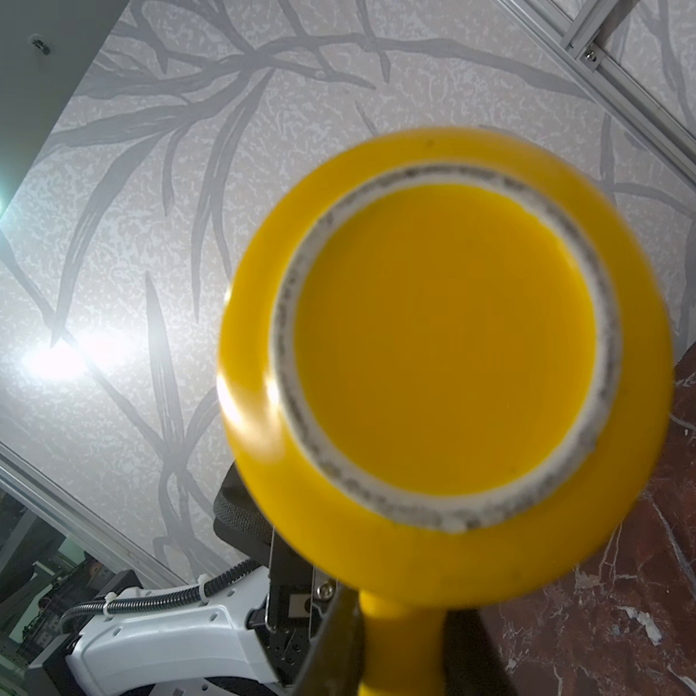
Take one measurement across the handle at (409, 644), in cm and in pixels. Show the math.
Real size ≈ 1.3 cm
Opposite edges: (365, 643), (442, 645)
Size in the image = √((442 − 365)² + (645 − 643)²) = 77 px
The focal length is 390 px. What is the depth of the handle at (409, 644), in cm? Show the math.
Distance = focal length × real size ÷ size in the image = 390 × 1.3 ÷ 77 = 6.6 cm
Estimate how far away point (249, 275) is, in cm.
6.4
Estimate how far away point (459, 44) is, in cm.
57.5
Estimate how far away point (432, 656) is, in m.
0.063
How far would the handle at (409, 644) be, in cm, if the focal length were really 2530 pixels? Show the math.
Distance = focal length × real size ÷ size in the image = 2530 × 1.3 ÷ 77 = 42.7 cm
